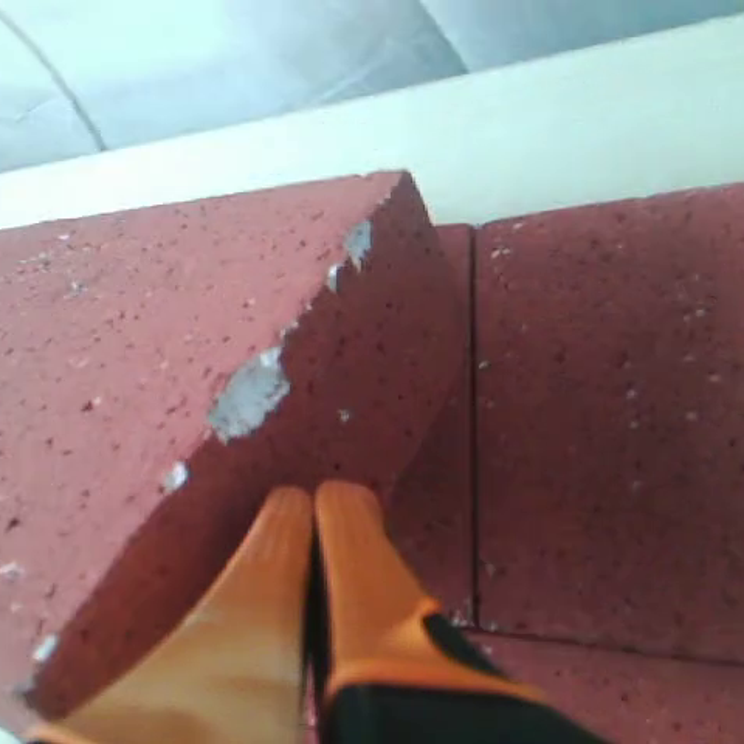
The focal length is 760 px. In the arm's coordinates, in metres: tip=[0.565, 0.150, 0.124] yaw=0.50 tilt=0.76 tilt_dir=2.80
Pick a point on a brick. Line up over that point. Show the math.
Brick: pixel (650, 352)
Going straight down, the gripper lands at: (513, 519)
Gap right in the picture ≈ 0.036 m
Gap up in the picture ≈ 0.042 m
Picture right, in the arm's axes = (cos(yaw), sin(yaw)) = (cos(0.50), sin(0.50)) = (0.878, 0.479)
Picture up, in the arm's axes = (-sin(yaw), cos(yaw)) = (-0.479, 0.878)
Move = gap right × picture right + gap up × picture up = 0.036 × (0.878, 0.479) + 0.042 × (-0.479, 0.878) = (0.011, 0.054) m
Target = tip + move = (0.565, 0.150) + (0.011, 0.054) = (0.576, 0.204) m
Distance to move = √(0.011² + 0.054²) = 0.055 m
Lined up already (within 0.02 m)? 0.055 ≥ 0.02, so no
